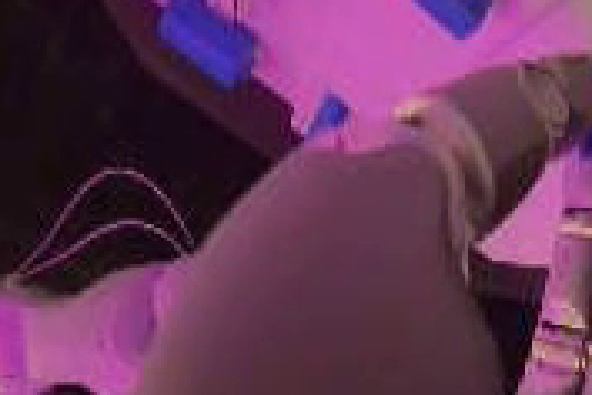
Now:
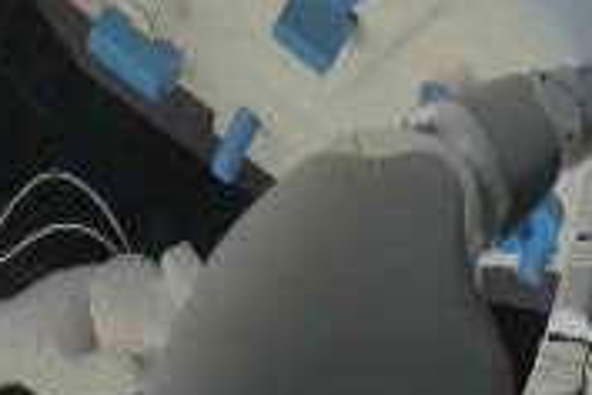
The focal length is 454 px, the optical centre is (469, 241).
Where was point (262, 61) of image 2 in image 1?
[367, 37]
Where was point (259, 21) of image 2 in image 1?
out of view
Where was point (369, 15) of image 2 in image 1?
out of view
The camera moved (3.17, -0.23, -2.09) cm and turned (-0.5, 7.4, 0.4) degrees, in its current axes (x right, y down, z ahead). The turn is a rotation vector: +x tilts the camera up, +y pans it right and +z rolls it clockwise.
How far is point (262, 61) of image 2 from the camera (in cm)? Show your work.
Match in image 1: (367, 37)
Lens distortion: too large to triangulate
Depth ≈ 21.1 cm
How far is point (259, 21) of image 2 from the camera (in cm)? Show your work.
Match in image 1: out of view, so can't triangulate
Depth ≈ 17.7 cm
